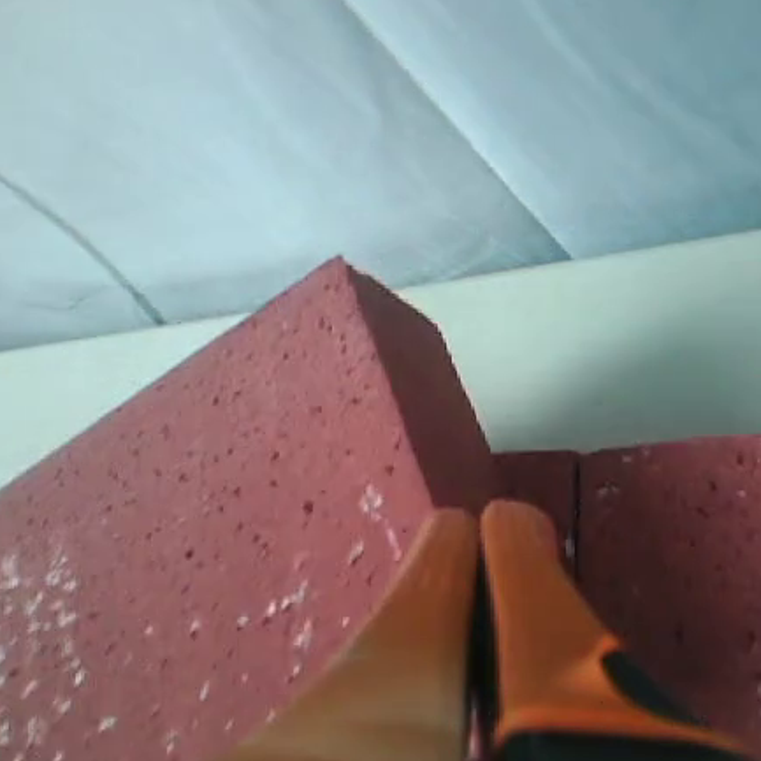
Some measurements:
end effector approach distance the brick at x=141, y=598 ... 7.2 cm
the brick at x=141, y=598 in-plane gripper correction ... left 8.1 cm, down 5.7 cm
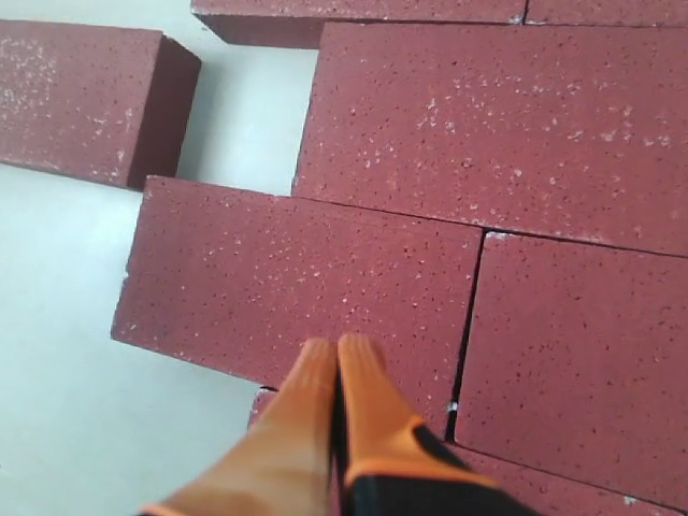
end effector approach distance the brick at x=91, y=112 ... 32.5 cm
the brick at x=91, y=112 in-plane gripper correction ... left 19.1 cm, up 1.7 cm
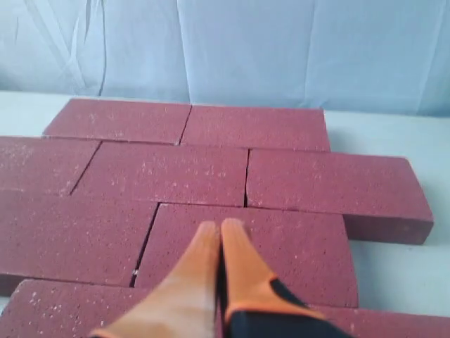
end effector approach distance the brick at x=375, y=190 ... 32.2 cm
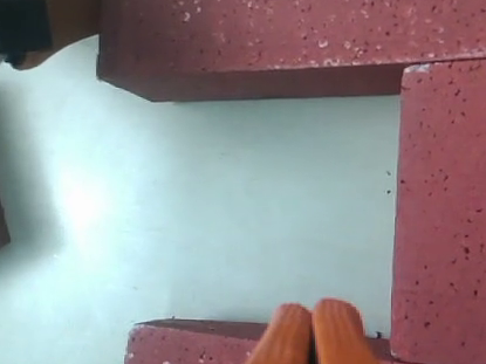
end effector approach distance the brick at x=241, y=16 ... 18.6 cm
